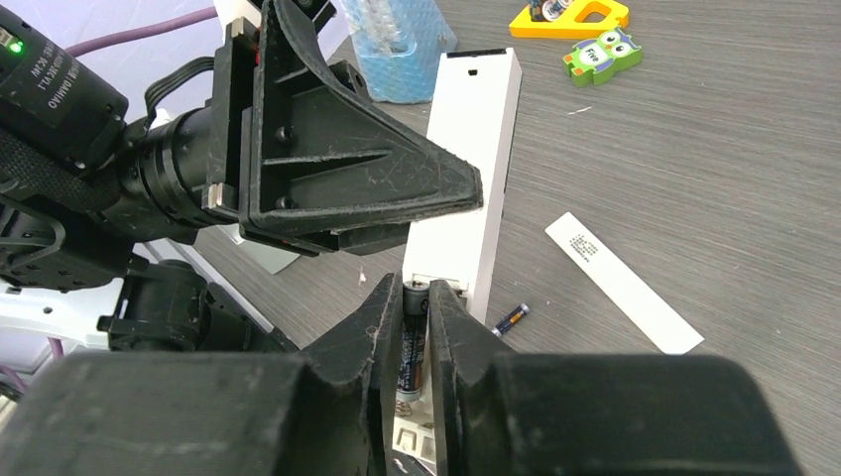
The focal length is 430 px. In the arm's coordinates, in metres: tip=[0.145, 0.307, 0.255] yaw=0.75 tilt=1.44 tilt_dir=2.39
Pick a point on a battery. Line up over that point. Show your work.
Battery: pixel (416, 290)
Going straight down, the gripper lands at: (414, 287)
Gap right in the picture ≈ 0.004 m
Gap up in the picture ≈ -0.005 m
Picture right, in the arm's axes = (cos(yaw), sin(yaw)) = (cos(0.75), sin(0.75)) = (0.732, 0.682)
Picture up, in the arm's axes = (-sin(yaw), cos(yaw)) = (-0.682, 0.732)
Move = gap right · picture right + gap up · picture up = 0.004 · (0.732, 0.682) + (-0.005) · (-0.682, 0.732) = (0.006, -0.001) m
New position = tip + move = (0.145, 0.307) + (0.006, -0.001) = (0.151, 0.306) m
Length of the move = √(0.006² + (-0.001)²) = 0.006 m
Already lined up (within 0.02 m)? 0.006 < 0.02, so yes
